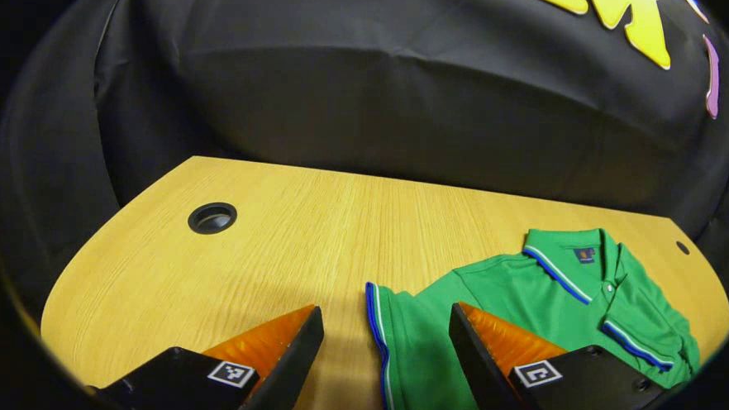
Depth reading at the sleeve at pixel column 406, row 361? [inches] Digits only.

5.2

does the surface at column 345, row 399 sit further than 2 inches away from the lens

yes

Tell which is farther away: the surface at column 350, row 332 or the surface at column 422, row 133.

surface at column 422, row 133

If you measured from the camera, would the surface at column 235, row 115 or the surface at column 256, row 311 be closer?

surface at column 256, row 311

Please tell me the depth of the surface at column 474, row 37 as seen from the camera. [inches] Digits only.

8.9

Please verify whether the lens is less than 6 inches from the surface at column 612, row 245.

no

